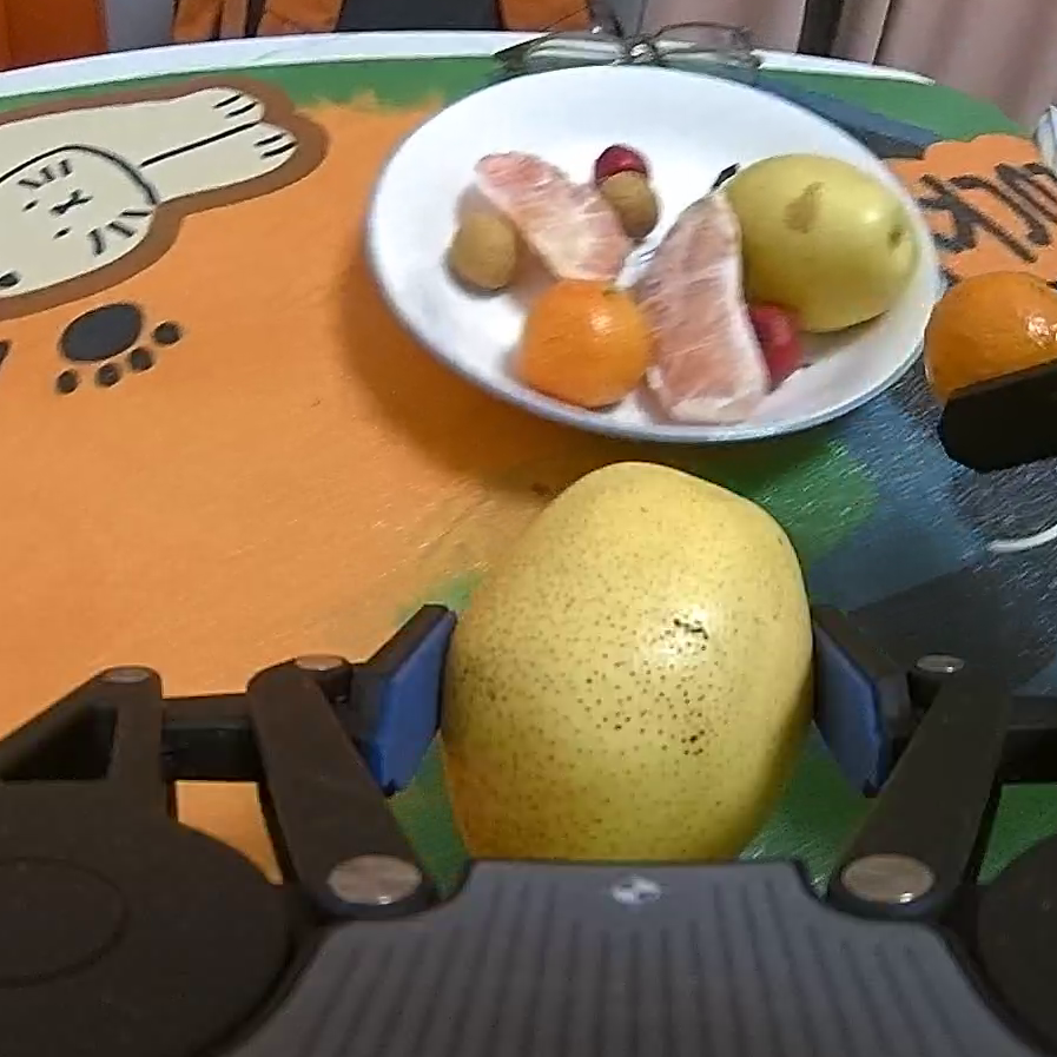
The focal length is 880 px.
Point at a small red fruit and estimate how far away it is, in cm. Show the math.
Position in the image: (774, 328)
Edge pixels: (769, 304), (791, 374)
Size in pixels = √((791 - 769)² + (374 - 304)²) = 73 px
Physical size ≈ 2.4 cm
Depth = focal length · physical size / size in pixels = 880 · 2.4 / 73 = 28.9 cm
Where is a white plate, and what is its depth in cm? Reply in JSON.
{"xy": [697, 126], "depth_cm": 36.7}
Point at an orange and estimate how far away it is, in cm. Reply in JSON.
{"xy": [997, 323], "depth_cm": 16.9}
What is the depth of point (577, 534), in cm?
13.5
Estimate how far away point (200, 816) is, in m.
0.194
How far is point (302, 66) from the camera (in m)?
0.427
